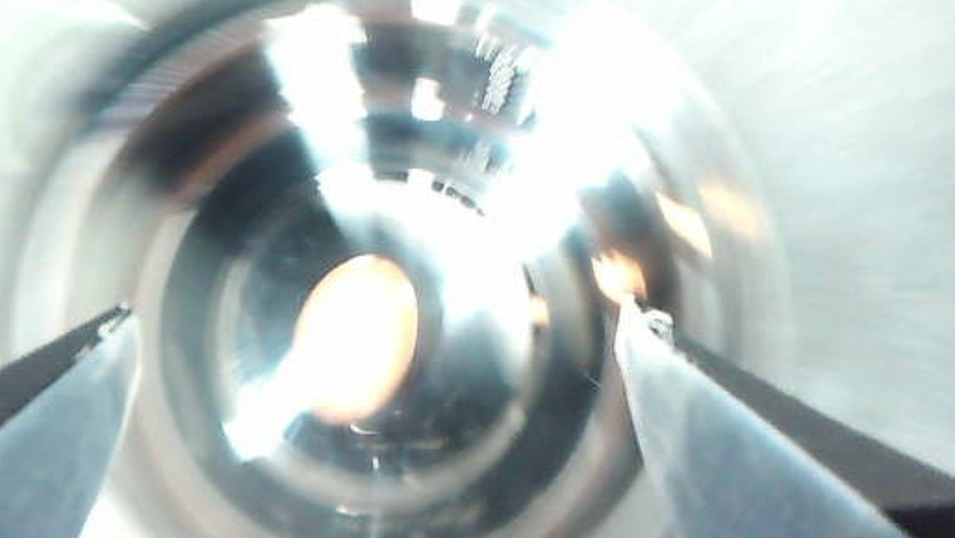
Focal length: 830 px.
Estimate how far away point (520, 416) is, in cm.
32.4
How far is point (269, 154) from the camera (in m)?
0.326
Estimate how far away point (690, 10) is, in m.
0.412
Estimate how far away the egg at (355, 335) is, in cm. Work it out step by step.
Physical size ≈ 6.6 cm
Edge pixels: (355, 256), (355, 423)
Size in pixels = 423 - 256 = 167 px
Depth = focal length × physical size / size in pixels = 830 × 6.6 / 167 = 32.8 cm
